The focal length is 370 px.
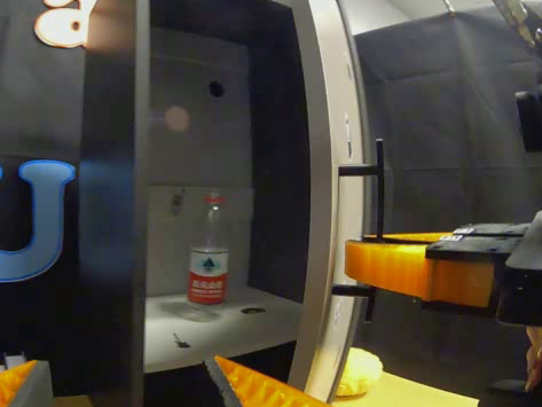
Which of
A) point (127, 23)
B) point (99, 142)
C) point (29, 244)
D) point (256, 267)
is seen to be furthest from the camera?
point (256, 267)

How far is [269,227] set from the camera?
78.7 cm

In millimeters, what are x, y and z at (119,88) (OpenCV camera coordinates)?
(-171, -157, 387)

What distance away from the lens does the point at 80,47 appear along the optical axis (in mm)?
746

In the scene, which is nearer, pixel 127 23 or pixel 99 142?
pixel 127 23

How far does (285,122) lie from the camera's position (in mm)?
745

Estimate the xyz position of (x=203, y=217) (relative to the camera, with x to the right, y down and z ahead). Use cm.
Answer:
(-13.6, 3.2, 73.2)

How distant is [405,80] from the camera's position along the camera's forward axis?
136.1cm

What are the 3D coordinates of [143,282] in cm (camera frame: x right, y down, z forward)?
(-12.8, 9.6, 35.8)

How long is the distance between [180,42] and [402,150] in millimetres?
1012

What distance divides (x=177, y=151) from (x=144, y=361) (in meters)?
0.468

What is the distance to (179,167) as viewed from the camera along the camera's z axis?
70.1 cm

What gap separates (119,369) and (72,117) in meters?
0.637

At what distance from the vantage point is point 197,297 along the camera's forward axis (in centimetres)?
57.2

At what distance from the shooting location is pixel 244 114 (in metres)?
0.809

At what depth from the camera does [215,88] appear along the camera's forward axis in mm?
764

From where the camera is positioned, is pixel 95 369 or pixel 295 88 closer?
pixel 95 369

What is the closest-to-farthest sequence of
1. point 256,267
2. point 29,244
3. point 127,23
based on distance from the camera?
point 127,23 < point 29,244 < point 256,267

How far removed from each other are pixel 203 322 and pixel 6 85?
702 millimetres

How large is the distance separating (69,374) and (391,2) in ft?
9.566

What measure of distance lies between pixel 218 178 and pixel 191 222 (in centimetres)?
12.1

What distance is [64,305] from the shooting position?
2.276 feet
